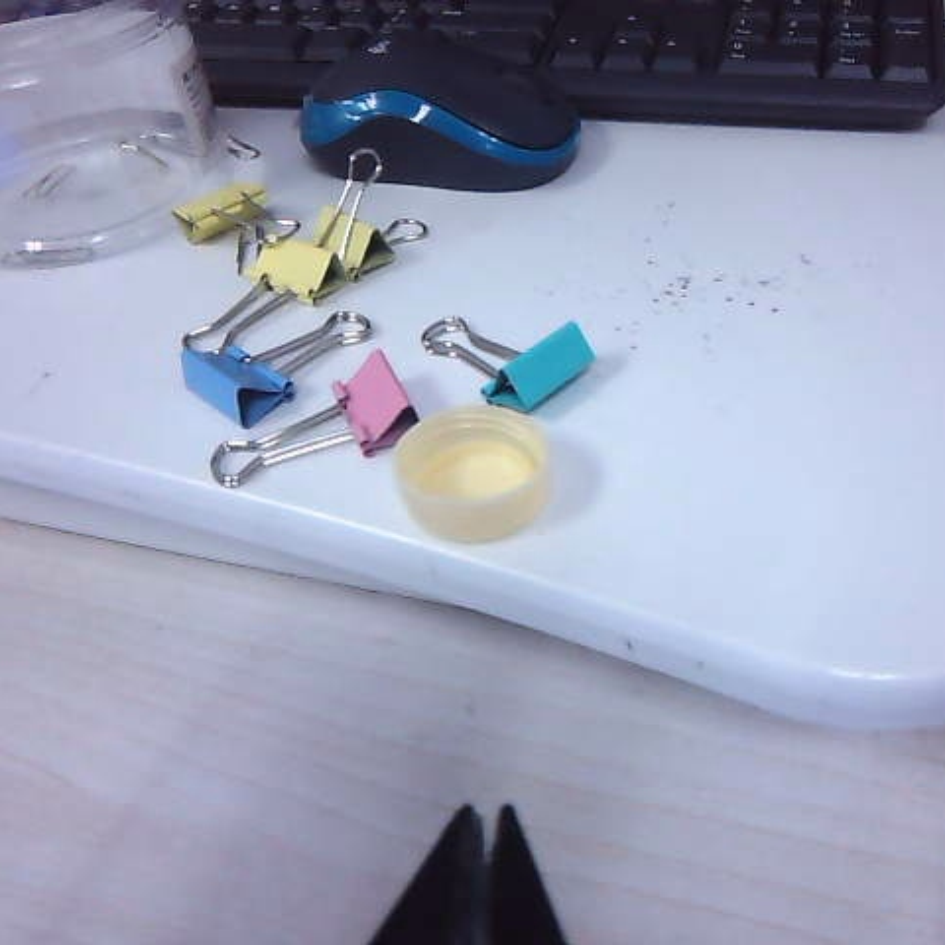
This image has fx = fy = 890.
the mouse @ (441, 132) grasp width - 49 mm.
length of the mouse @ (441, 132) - 93 mm.
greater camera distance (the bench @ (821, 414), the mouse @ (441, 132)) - The mouse.
